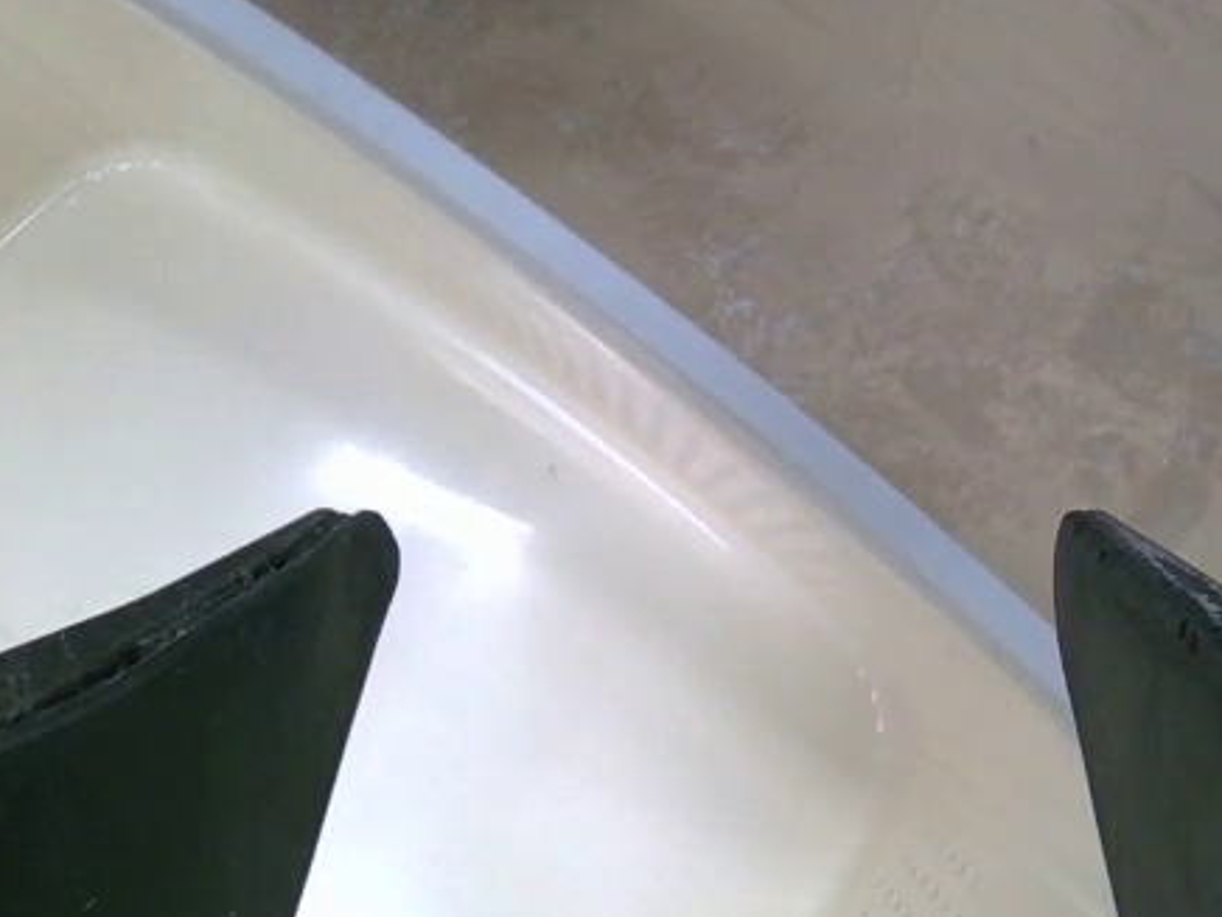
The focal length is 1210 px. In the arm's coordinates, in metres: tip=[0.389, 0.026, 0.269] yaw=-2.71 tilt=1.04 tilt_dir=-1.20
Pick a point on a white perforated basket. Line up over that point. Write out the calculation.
White perforated basket: pixel (54, 293)
Spot straight below the gripper: (666, 566)
Gap right in the image: about -0.201 m
Gap up in the image: about 0.086 m
Image right, in the arm's axes = (cos(yaw), sin(yaw)) = (cos(-2.71), sin(-2.71)) = (-0.908, -0.418)
Image up, in the arm's axes = (-sin(yaw), cos(yaw)) = (0.418, -0.908)
Move = gap right * image right + gap up * image up = -0.201 * (-0.908, -0.418) + 0.086 * (0.418, -0.908) = (0.218, 0.006) m
New position = tip + move = (0.389, 0.026) + (0.218, 0.006) = (0.607, 0.032) m
Distance to move = sqrt(0.218^2 + 0.006^2) = 0.218 m
Lined up already (within 0.02 m)? 0.218 >= 0.02, so no
